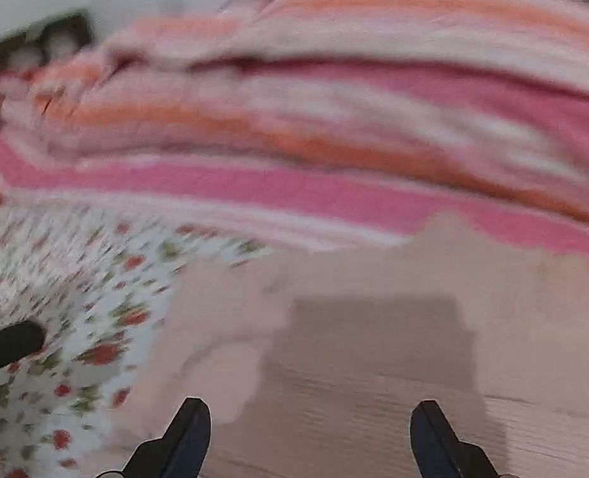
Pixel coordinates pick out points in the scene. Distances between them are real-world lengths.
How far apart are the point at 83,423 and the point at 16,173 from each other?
0.616m

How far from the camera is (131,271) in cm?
31.8

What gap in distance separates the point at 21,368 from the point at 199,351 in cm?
15.4

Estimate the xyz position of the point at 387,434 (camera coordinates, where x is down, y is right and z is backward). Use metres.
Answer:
(0.092, 0.044, -0.164)

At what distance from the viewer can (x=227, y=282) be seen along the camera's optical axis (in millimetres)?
282

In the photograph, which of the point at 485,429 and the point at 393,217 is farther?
the point at 393,217

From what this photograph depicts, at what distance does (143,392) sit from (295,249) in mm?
162

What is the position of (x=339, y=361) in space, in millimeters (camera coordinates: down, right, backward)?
(69, 25, -211)

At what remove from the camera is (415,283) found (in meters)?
0.251

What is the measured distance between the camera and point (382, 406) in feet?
0.584

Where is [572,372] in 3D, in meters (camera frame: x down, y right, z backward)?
(0.070, 0.161, -0.172)

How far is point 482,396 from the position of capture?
17.2 centimetres

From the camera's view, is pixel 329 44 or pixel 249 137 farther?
pixel 249 137

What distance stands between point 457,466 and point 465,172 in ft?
0.913

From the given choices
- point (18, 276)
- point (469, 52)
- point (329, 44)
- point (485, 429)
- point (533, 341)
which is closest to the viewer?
point (485, 429)

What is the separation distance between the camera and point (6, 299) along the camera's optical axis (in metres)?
0.312

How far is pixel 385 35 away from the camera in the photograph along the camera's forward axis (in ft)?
0.935

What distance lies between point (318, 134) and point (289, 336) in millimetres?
199

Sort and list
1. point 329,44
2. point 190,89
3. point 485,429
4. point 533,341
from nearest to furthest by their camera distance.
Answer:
point 485,429 → point 533,341 → point 329,44 → point 190,89

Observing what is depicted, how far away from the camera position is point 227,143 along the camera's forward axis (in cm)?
42.5

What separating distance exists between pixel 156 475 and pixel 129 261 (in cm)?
28.9

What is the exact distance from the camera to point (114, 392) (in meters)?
0.209

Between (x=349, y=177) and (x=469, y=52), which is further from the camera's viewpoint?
(x=349, y=177)
